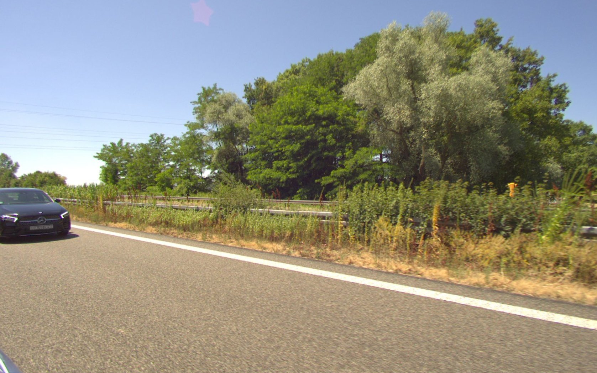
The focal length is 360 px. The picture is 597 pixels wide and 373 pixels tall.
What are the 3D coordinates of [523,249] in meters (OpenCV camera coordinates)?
(3.56, 0.97, 5.86)

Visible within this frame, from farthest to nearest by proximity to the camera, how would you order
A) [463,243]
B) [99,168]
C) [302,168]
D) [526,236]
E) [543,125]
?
1. [99,168]
2. [543,125]
3. [302,168]
4. [463,243]
5. [526,236]

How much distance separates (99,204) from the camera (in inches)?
645

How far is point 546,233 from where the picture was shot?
615 cm

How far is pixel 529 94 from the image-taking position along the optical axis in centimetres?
4271

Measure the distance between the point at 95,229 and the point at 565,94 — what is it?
177 feet

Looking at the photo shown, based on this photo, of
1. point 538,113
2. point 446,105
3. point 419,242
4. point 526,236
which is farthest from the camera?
point 538,113

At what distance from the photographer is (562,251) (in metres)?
5.56

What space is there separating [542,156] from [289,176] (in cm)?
2444

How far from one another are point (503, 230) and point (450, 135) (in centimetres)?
2734

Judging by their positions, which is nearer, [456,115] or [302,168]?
[456,115]

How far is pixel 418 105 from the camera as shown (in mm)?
30589

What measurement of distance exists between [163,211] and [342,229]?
7.46 metres

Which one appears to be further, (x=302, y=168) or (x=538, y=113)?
(x=538, y=113)

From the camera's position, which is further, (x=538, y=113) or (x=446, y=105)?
(x=538, y=113)

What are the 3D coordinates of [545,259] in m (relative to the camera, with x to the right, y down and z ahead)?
(3.94, 1.14, 5.92)

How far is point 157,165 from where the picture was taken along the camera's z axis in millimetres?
55584

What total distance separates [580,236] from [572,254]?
0.97 ft

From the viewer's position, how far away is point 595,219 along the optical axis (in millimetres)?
5427

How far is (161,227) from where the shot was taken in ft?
38.6

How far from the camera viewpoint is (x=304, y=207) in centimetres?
972

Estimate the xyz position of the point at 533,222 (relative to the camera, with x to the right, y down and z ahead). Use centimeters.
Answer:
(393, 60, 622)

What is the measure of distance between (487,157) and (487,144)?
3.48ft
